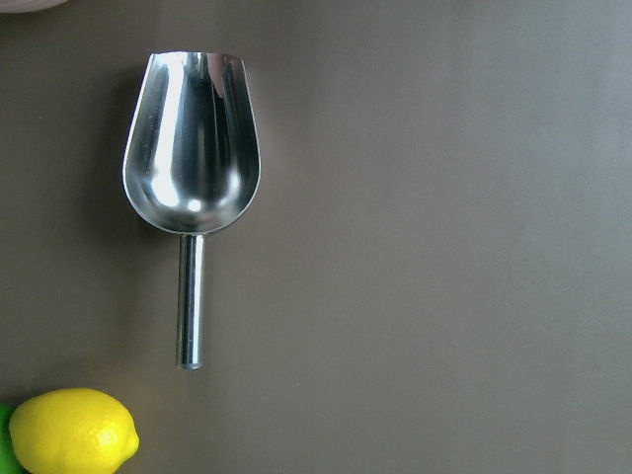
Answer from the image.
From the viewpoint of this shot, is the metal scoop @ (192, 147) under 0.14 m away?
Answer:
Nope
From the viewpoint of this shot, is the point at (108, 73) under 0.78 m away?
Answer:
Yep
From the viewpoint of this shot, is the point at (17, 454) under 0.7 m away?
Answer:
Yep
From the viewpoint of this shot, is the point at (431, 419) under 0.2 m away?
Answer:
Nope
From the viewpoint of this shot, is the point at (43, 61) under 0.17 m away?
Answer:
Nope
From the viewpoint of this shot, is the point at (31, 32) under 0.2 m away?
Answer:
Nope
